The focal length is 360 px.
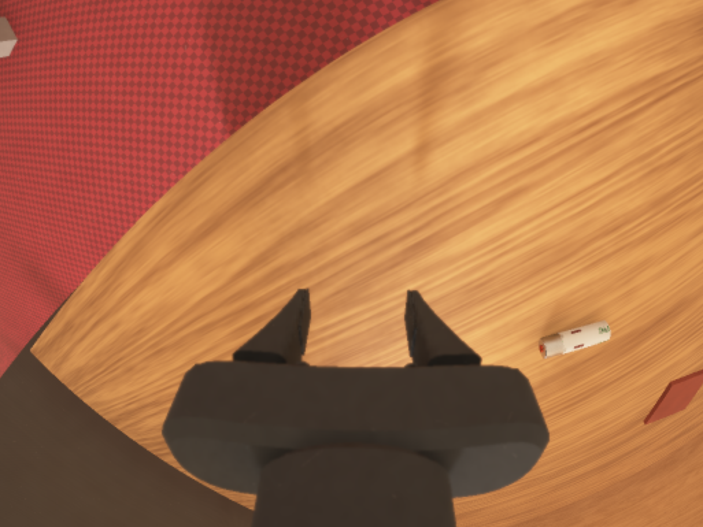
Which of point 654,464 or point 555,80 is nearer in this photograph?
point 555,80

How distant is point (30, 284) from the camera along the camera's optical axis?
141.7 centimetres

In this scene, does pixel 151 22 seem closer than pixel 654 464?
No

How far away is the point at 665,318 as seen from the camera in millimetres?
201

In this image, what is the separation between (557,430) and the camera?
27.4 centimetres

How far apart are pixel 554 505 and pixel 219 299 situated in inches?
22.54

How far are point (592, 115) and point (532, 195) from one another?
0.171ft

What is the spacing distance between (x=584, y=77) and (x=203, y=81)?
109.5 cm

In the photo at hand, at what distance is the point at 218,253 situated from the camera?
0.604 ft

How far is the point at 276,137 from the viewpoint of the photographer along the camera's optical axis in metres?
0.151

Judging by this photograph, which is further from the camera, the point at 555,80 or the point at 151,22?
the point at 151,22

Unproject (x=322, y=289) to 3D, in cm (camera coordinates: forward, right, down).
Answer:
(19.4, -1.6, 1.4)

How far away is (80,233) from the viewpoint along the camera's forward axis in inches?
48.71

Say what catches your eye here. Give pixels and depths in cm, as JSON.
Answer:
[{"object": "battery", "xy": [573, 340], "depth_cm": 19.5}, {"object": "tile", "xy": [677, 396], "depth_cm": 25.2}]

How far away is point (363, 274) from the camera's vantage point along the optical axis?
18.7cm

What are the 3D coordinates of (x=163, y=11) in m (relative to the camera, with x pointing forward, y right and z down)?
(0.807, -0.586, -0.777)

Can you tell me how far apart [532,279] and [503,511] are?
424 millimetres

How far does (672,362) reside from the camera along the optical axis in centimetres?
22.9
